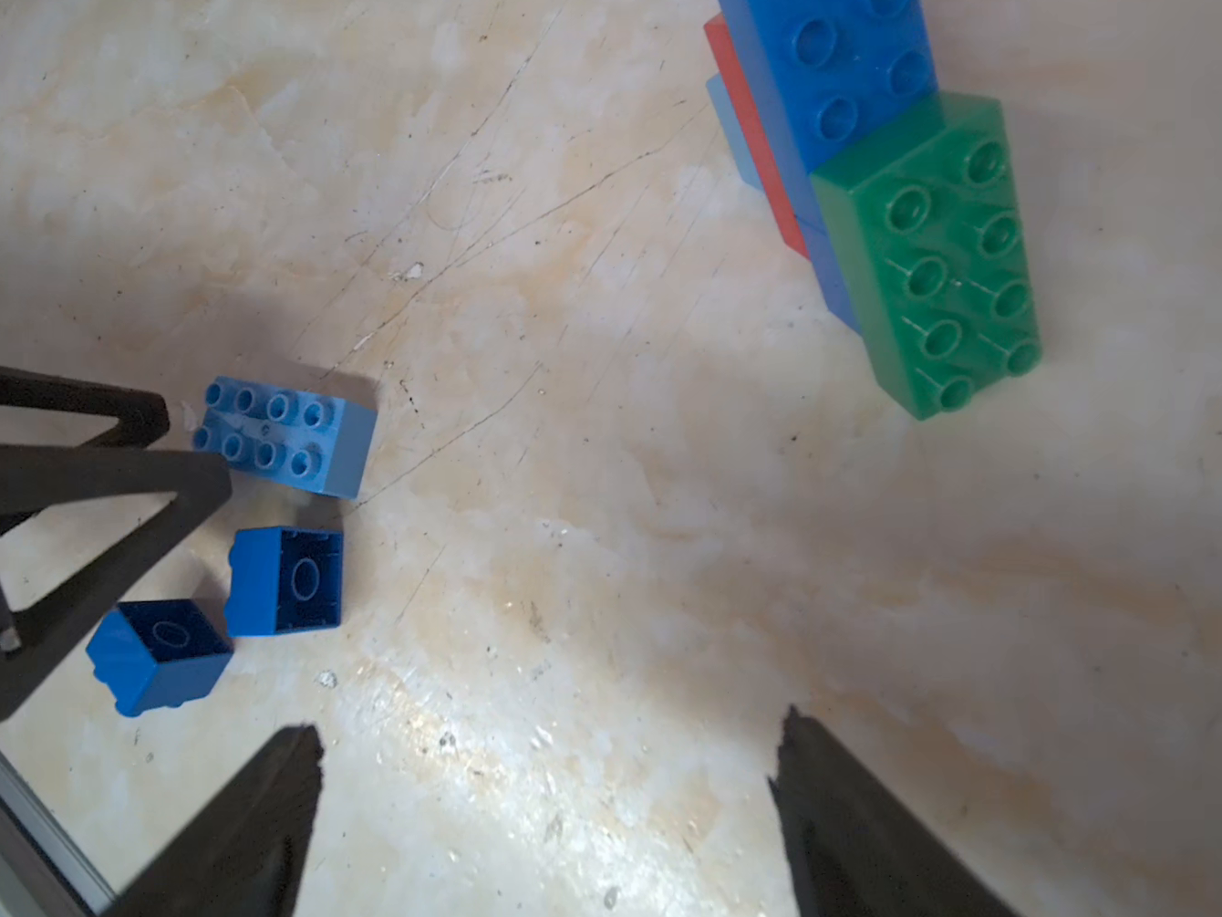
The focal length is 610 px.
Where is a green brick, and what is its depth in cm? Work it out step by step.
Location: (919, 206)
Endpoints: (897, 117), (985, 387)
Apparent span = √((985 - 897)² + (387 - 117)²) = 284 px
True span ≈ 6.6 cm
Depth = focal length · true span / apparent span = 610 · 6.6 / 284 = 14.2 cm
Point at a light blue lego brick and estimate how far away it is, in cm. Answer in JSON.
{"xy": [293, 438], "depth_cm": 22.2}
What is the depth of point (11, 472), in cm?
14.8
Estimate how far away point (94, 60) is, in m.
0.356
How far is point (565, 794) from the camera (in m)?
0.182
